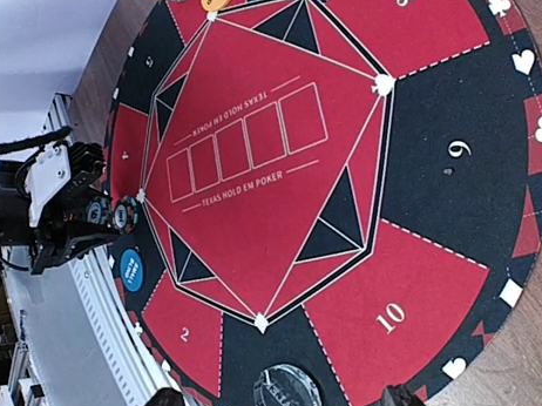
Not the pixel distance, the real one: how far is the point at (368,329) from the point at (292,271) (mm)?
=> 72
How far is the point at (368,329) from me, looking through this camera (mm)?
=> 252
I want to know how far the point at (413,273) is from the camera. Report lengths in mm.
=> 234
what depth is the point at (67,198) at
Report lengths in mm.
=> 354
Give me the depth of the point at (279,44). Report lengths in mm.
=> 306
